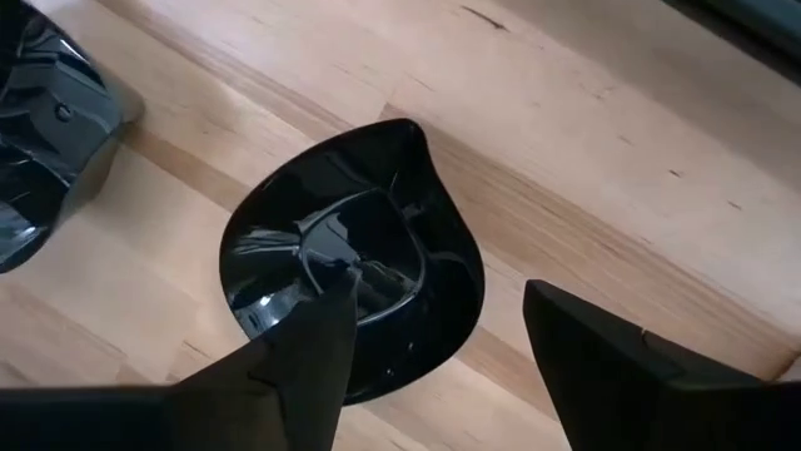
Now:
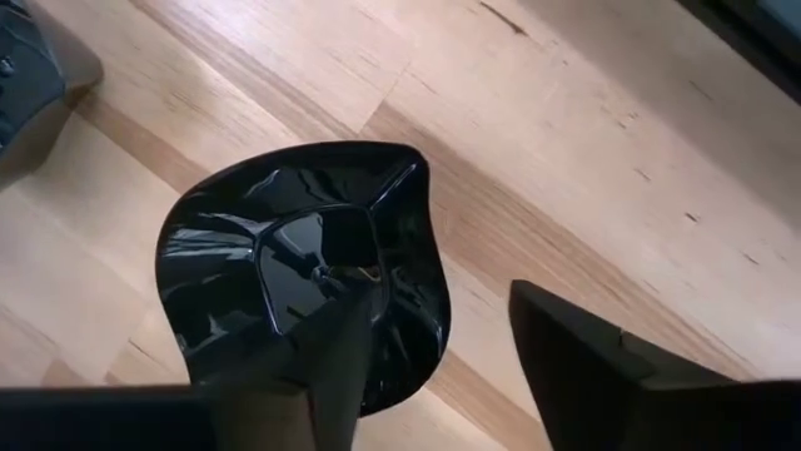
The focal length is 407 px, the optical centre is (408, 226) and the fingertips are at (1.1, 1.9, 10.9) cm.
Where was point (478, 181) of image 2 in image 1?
[477, 161]
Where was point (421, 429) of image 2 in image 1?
[451, 394]
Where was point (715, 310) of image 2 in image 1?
[709, 255]
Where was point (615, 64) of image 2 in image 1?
[587, 45]
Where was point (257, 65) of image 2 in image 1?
[275, 84]
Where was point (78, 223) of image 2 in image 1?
[134, 242]
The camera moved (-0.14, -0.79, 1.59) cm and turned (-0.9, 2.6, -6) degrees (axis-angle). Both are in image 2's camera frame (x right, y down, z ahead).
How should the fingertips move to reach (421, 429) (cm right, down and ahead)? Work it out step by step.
In image 1: (451, 394)
Lens distortion: small
Without the rotation = (451, 394) rotated by (0.9, -2.6, 6) degrees = (415, 389)
Shift in y = 389 - 429 = -40 px
Pixels from centre = 389 - 226 = 163 px
Depth = (focal length × move down - pixels from centre × move ahead) / shift = (407 × (-0.79) - 163 × 1.59) / (-40) = (-321.53 - 259.17) / (-40) = -580.7 / (-40) = 14.5 cm
Right of the camera = (x - centre x) × depth / focal length = (421 - 408) × 14.5 / 407 = 0.5 cm
Down from the camera = (y - centre y) × depth / focal length = (429 - 226) × 14.5 / 407 = 7.2 cm
From the fingertips = (right, down, depth) - fingertips = (0.5, 7.2, 14.5) - (1.1, 1.9, 10.9) = (-0.6, 5.3, 3.6) cm
Between the fingers? no
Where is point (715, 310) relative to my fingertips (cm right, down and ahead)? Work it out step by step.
In image 1: (709, 255)
Lens distortion: small
Without the rotation = (709, 255) rotated by (0.9, -2.6, 6) degrees = (677, 277)
Shift in x = 677 - 715 = -38 px
Pixels from centre = 677 - 408 = 269 px
Depth = (focal length × move right - pixels from centre × move ahead) / shift = (407 × (-0.14) - 269 × 1.59) / (-38) = (-56.98 - 427.71) / (-38) = -484.69 / (-38) = 12.8 cm
Right of the camera ≈ 9.8 cm
Down from the camera ≈ 2.7 cm
From the fingertips = (right, down, depth) - fingertips = (9.8, 2.7, 12.8) - (1.1, 1.9, 10.9) = (8.7, 0.8, 1.9) cm
Between the fingers? no
